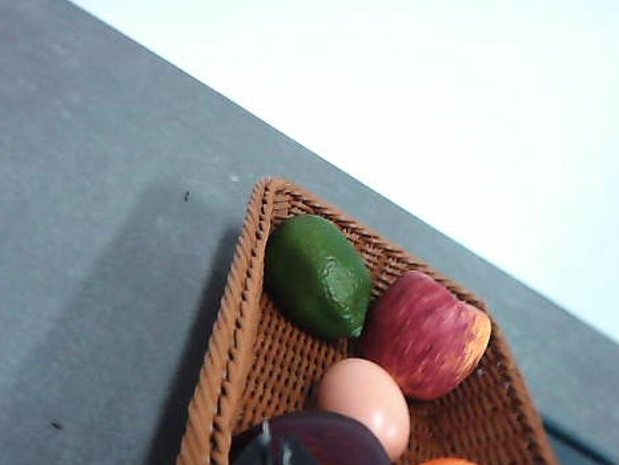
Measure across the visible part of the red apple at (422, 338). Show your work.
Real size ~ 7.0 cm
Endpoints: (373, 306), (472, 371)
Apparent size = sqrt((472 - 373)**2 + (371 - 306)**2) = 118 px
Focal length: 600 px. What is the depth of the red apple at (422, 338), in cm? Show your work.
Depth = focal length * real size / apparent size = 600 * 7.0 / 118 = 35.6 cm
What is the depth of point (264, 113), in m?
0.694
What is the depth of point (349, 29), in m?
0.641
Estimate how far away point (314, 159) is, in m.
0.703
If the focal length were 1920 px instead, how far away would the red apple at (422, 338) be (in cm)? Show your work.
Depth = focal length * real size / apparent size = 1920 * 7.0 / 118 = 113.9 cm
